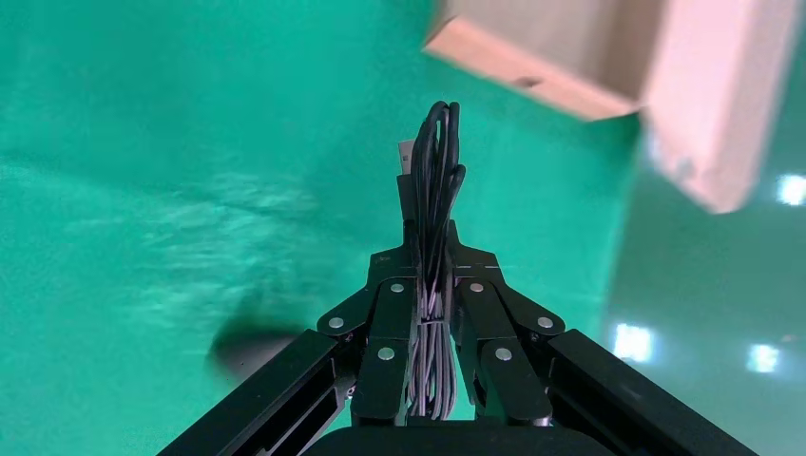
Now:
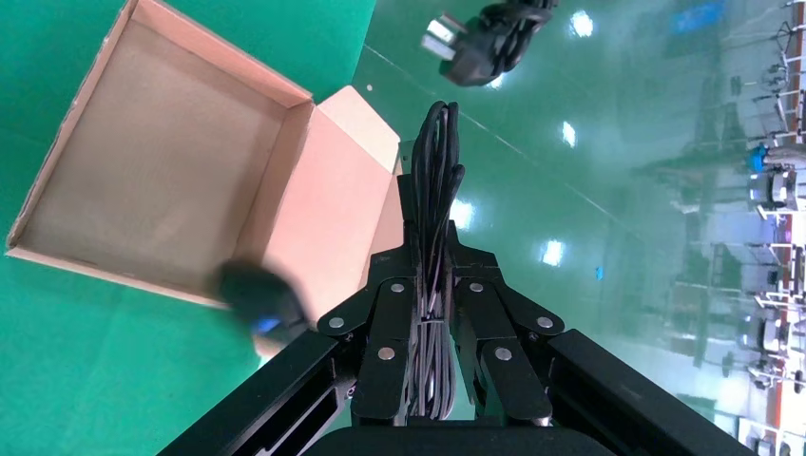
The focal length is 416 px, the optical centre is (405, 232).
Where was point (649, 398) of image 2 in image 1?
on the gripper
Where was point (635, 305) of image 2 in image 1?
out of view
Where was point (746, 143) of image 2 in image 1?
out of view
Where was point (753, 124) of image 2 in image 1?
out of view
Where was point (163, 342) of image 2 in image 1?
[534, 158]
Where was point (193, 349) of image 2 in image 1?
[560, 169]
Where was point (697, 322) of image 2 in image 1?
out of view
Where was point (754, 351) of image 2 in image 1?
out of view
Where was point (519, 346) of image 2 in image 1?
on the gripper
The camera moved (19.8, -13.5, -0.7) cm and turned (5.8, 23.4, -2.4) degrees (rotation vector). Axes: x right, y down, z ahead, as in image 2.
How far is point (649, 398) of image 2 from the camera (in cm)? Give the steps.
In image 1: it moves with the camera, so can't triangulate
Depth: about 7.9 cm
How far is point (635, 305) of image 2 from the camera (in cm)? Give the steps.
In image 1: out of view, so can't triangulate
Depth: about 246.0 cm
